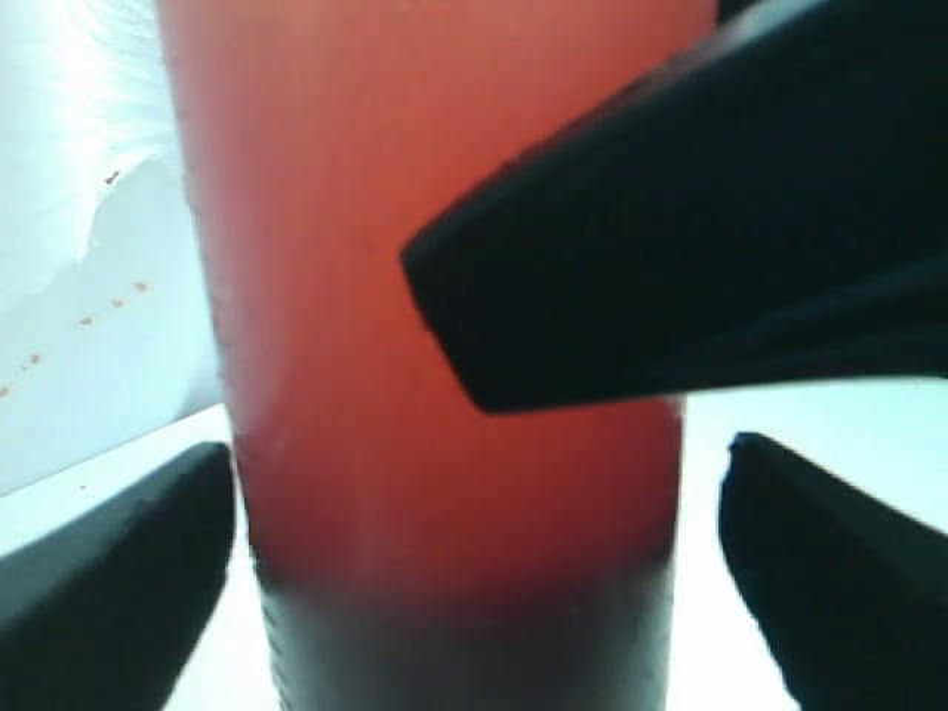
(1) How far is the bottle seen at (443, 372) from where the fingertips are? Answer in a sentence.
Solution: Distance from the claw tips to the bottle seen at (443, 372) is estimated at 46 mm.
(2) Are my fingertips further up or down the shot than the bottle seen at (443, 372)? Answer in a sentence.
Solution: The fingertips are further down in the shot.
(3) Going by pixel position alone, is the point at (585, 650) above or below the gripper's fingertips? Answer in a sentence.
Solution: In the frame, the point at (585, 650) is below the gripper's fingertips.
